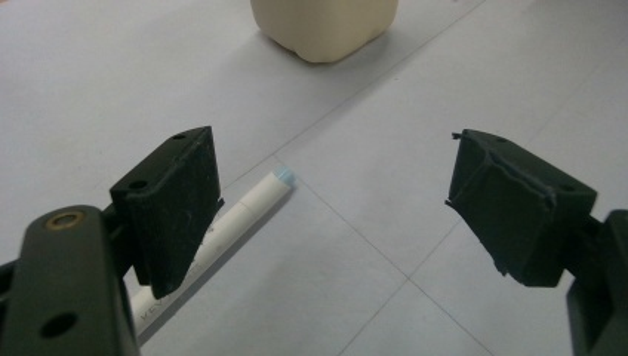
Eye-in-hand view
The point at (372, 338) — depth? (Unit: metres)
~0.122m

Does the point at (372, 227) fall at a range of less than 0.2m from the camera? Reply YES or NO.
YES

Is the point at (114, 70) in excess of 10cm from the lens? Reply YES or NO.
YES

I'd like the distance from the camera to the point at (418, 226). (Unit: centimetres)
~14.8cm

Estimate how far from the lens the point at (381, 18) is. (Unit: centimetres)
~20.6cm

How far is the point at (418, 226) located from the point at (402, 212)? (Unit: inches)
~0.4in

